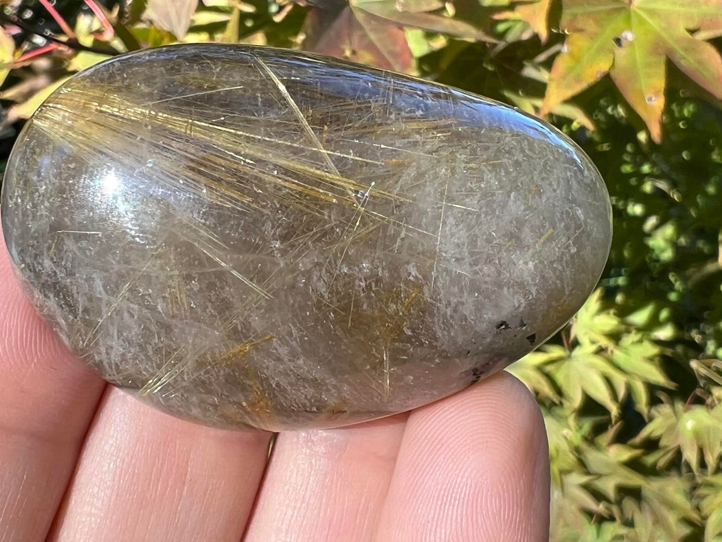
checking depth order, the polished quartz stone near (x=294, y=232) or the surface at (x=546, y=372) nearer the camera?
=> polished quartz stone near (x=294, y=232)
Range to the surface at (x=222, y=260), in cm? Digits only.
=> 8.8
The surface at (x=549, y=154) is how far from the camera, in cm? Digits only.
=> 9.2
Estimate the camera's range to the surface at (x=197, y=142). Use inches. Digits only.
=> 3.5
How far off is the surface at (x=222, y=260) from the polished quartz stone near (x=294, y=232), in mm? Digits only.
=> 7
